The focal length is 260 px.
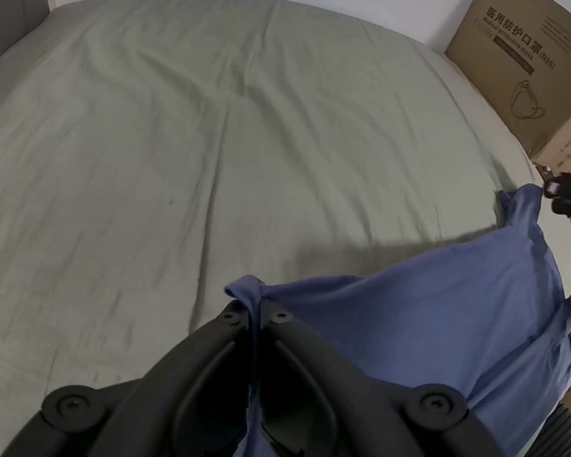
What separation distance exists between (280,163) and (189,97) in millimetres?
145

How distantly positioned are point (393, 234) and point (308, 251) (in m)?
0.098

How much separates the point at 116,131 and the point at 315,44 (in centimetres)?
42.3

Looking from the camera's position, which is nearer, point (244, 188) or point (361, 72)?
point (244, 188)

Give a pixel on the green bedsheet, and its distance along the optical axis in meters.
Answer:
[146, 152], 0.221 meters

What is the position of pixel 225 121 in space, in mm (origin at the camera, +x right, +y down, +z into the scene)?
(-65, -118, 265)

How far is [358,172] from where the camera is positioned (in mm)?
281

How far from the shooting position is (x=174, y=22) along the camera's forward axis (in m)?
0.368

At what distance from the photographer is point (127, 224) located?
18.7cm

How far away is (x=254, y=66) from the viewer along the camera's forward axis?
13.19 inches

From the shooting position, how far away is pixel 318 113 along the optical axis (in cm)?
31.3

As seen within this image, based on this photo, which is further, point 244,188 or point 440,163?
point 440,163

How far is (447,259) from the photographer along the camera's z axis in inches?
9.87

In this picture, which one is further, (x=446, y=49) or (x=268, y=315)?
(x=446, y=49)

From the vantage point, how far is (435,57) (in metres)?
0.691

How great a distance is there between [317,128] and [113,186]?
0.238 meters

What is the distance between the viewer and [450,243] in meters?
0.274

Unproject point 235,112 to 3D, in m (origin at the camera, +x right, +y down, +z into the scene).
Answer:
(-0.056, -0.134, 0.275)

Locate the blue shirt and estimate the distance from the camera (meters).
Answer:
(430, 323), 0.227 meters
